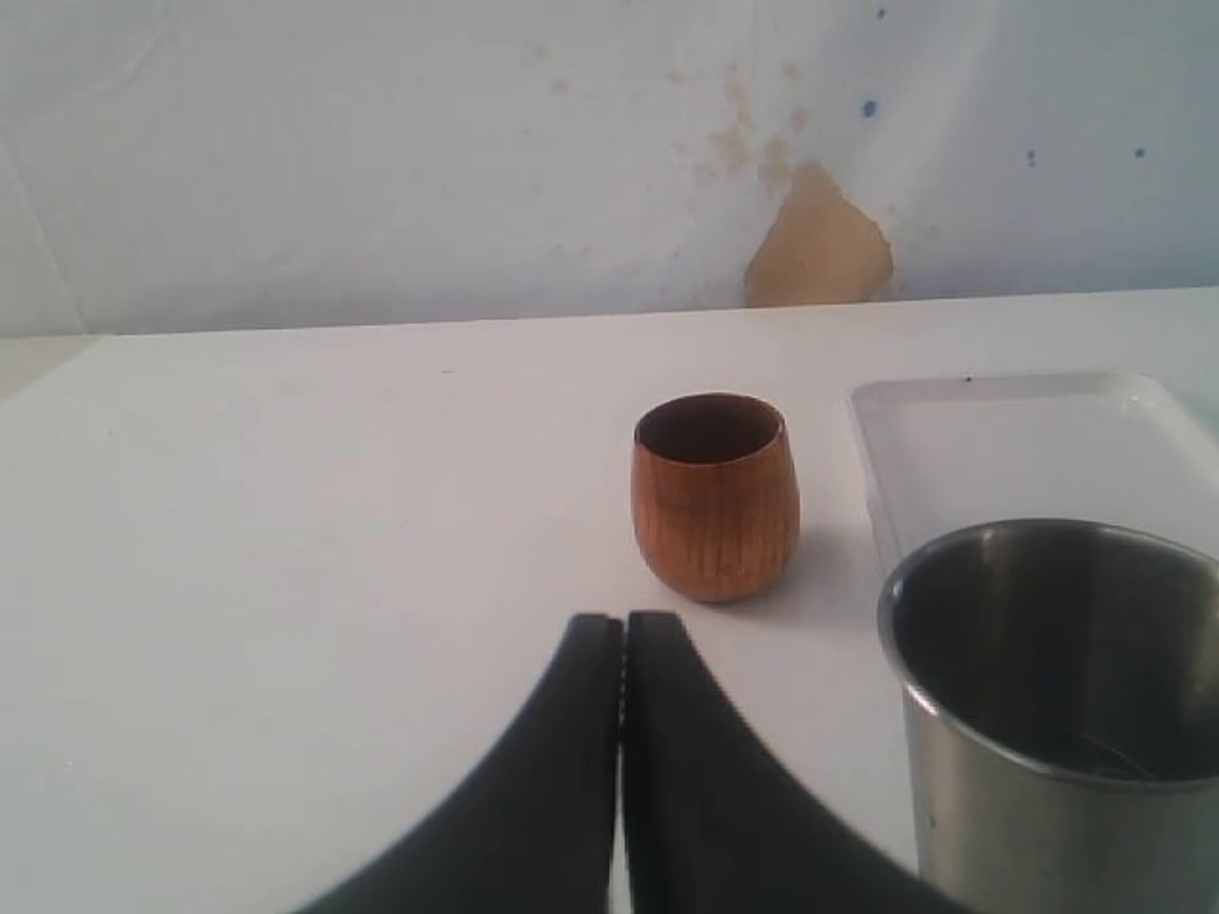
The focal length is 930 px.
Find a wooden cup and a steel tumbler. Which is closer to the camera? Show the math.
Wooden cup: at (709, 496), depth ~ 38.2 cm
Steel tumbler: at (1058, 707), depth ~ 28.2 cm
Depths: 28.2 < 38.2
Closer: steel tumbler
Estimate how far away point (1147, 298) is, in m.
0.661
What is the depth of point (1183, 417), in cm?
49.5
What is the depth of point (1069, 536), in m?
0.262
